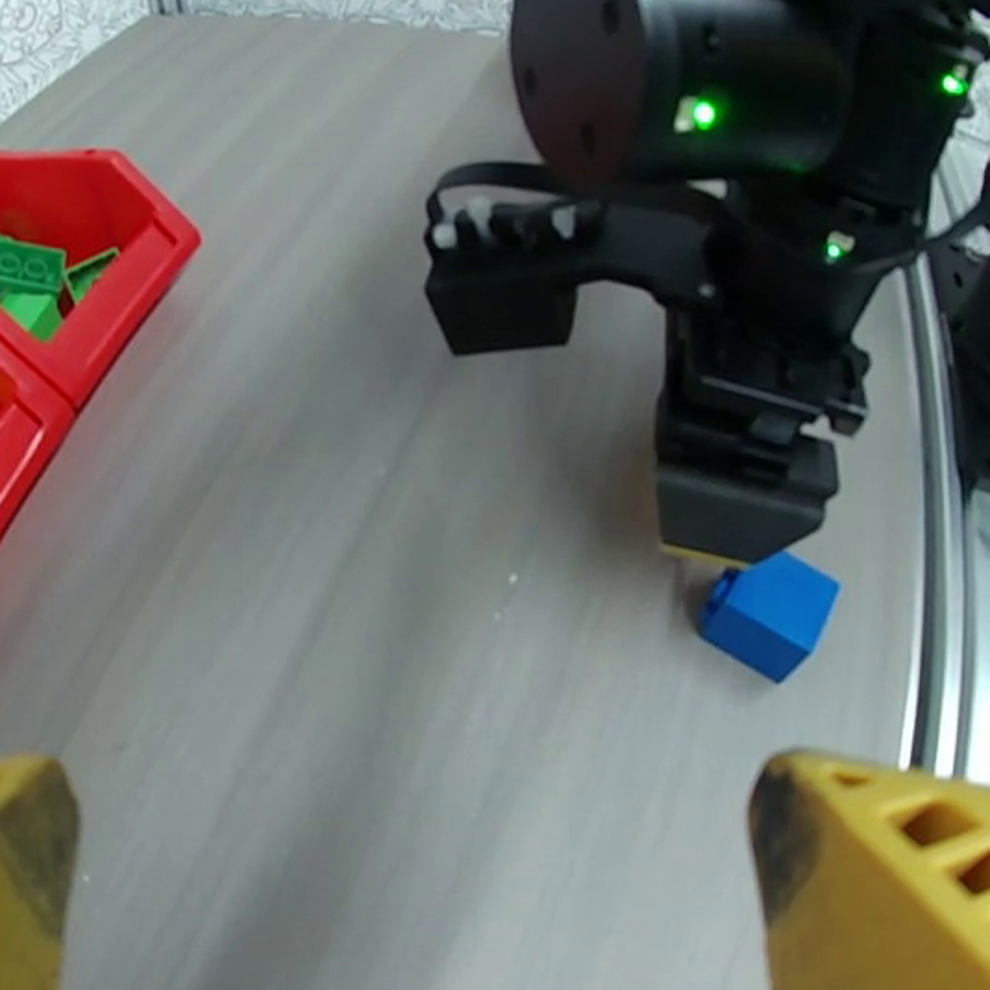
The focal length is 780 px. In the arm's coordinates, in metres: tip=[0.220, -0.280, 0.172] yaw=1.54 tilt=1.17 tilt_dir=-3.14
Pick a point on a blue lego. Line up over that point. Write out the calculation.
Blue lego: pixel (770, 615)
Where the gripper would land: (434, 913)
Offset right in the picture ≈ 0.120 m
Offset up in the picture ≈ 0.088 m
Picture right, in the arm's axes = (cos(yaw), sin(yaw)) = (cos(1.54), sin(1.54)) = (0.031, 1.000)
Picture up, in the arm's axes = (-sin(yaw), cos(yaw)) = (-1.000, 0.031)
Move = offset right × picture right + offset up × picture up = 0.120 × (0.031, 1.000) + 0.088 × (-1.000, 0.031) = (-0.084, 0.123) m
Goal = tip + move = (0.220, -0.280) + (-0.084, 0.123) = (0.136, -0.157) m
Distance to move = √((-0.084)² + 0.123²) = 0.149 m
Lined up to begin with (within 0.02 m)? 0.149 ≥ 0.02, so no
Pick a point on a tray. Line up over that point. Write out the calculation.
Tray: pixel (43, 361)
Where the gripper would land: (434, 913)
Offset right in the picture ≈ -0.161 m
Offset up in the picture ≈ 0.203 m
Picture right, in the arm's axes = (cos(yaw), sin(yaw)) = (cos(1.54), sin(1.54)) = (0.031, 1.000)
Picture up, in the arm's axes = (-sin(yaw), cos(yaw)) = (-1.000, 0.031)
Move = offset right × picture right + offset up × picture up = -0.161 × (0.031, 1.000) + 0.203 × (-1.000, 0.031) = (-0.208, -0.155) m
Goal = tip + move = (0.220, -0.280) + (-0.208, -0.155) = (0.012, -0.435) m
Distance to move = √((-0.208)² + (-0.155)²) = 0.259 m
Lined up to begin with (within 0.02 m)? 0.259 ≥ 0.02, so no
